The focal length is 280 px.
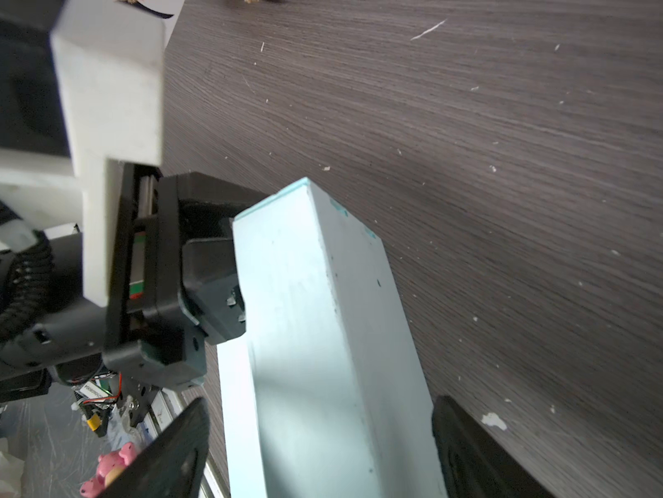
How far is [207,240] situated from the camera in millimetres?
119

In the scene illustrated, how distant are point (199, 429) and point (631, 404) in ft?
0.583

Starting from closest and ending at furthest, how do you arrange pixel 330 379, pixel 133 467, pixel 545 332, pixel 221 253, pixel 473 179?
1. pixel 133 467
2. pixel 330 379
3. pixel 221 253
4. pixel 545 332
5. pixel 473 179

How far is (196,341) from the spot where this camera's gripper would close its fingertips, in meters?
0.069

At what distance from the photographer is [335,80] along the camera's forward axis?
0.801 ft

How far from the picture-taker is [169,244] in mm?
117

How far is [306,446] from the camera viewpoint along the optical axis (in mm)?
85

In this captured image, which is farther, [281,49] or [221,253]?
[281,49]

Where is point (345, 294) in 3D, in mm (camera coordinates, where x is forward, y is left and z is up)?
(102, -5, -16)

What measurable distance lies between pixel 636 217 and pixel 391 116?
0.481 feet

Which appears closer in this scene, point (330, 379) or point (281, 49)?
point (330, 379)

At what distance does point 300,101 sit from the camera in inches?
10.35

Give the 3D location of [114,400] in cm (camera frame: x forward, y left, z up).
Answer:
(32.2, 25.9, -16.9)

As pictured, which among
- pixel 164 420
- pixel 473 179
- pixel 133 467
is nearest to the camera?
pixel 133 467

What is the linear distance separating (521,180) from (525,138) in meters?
0.023

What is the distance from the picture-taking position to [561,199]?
0.150 metres

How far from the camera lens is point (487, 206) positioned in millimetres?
167

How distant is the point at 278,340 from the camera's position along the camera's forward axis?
3.91 inches

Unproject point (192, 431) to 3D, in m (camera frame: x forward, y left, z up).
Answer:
(0.078, 0.040, -0.049)

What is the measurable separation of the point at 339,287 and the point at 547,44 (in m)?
0.186

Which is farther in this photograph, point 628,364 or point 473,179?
point 473,179

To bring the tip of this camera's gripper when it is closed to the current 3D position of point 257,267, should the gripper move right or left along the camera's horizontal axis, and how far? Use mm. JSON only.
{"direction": "left", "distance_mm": 26}

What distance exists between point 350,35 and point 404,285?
0.677ft

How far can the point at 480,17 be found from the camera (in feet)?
0.617

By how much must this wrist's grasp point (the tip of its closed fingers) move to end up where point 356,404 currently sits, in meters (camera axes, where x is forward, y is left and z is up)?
(-0.012, -0.011, 0.009)

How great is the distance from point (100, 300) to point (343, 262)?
95 millimetres

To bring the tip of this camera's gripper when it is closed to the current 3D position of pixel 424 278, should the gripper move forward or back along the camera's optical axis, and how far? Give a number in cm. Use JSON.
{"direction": "forward", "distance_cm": 8.5}
